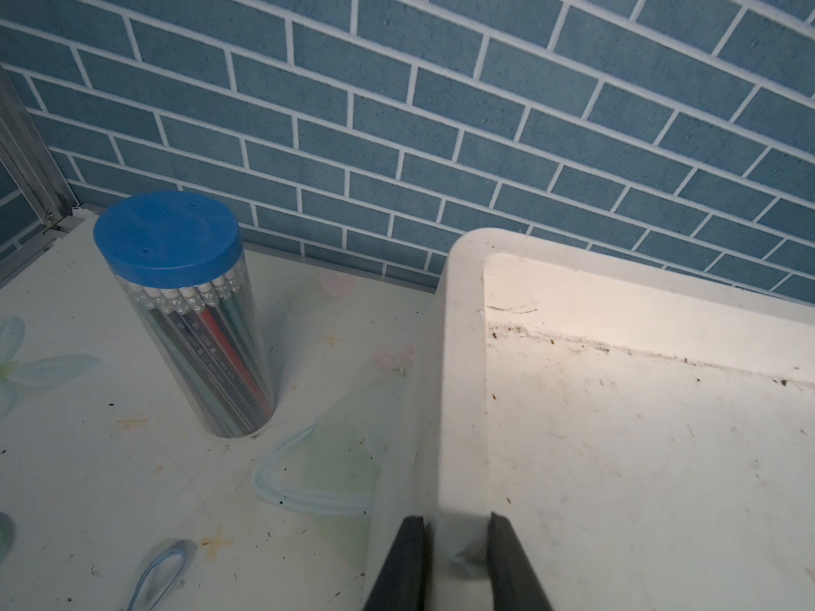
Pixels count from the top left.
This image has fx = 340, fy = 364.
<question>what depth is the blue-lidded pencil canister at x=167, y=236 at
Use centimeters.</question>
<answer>The blue-lidded pencil canister at x=167, y=236 is at a depth of 19.5 cm.</answer>
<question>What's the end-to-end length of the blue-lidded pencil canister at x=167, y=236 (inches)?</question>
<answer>In real life, the blue-lidded pencil canister at x=167, y=236 is about 7.9 in long.</answer>
